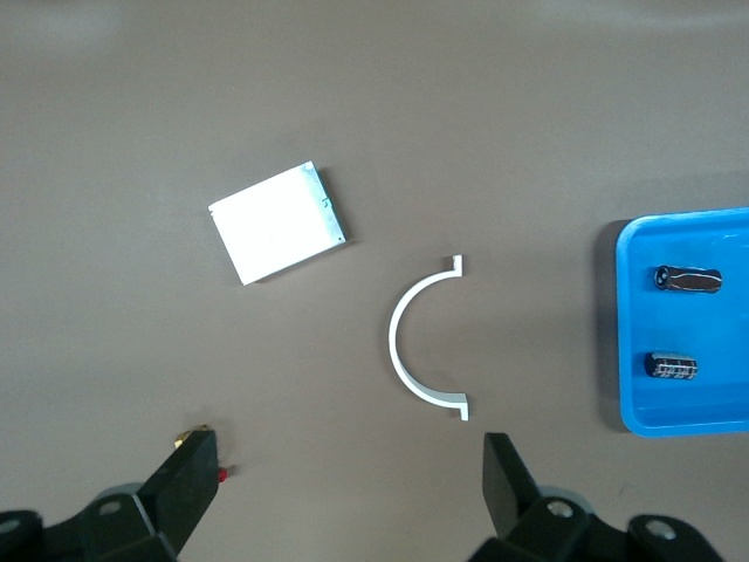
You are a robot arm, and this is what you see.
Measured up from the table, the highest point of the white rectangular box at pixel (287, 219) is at 1.5in.
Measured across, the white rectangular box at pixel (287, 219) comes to 5.1in.
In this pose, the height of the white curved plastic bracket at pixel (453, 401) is 1.0in.
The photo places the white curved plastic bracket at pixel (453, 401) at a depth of 21.6in.
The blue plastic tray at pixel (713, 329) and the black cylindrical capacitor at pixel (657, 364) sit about 3.6in from each other.
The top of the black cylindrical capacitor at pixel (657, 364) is 1.1in above the table.
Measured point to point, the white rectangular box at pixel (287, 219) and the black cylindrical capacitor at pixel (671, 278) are 17.6in apart.
